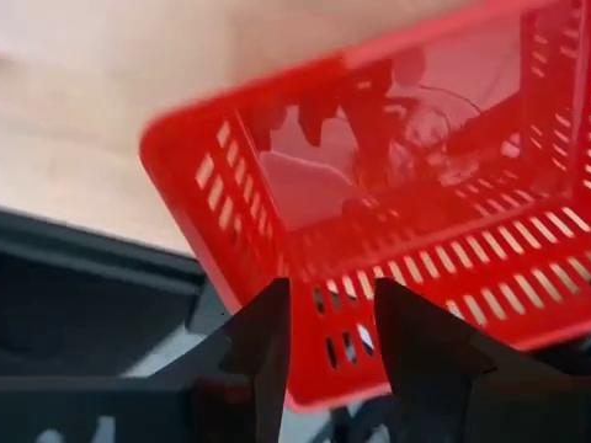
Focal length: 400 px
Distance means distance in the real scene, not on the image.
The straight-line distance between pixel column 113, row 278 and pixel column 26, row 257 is 3.3 centimeters.
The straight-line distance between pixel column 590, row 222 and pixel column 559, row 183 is 1.9 centimeters.
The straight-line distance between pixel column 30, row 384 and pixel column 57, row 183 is 12.5 centimeters.
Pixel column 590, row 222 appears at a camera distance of 15.0 centimeters.
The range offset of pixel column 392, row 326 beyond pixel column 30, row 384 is 5.1 centimeters.
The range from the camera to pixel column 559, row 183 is 16.0 centimeters.
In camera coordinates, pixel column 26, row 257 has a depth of 15.7 centimeters.
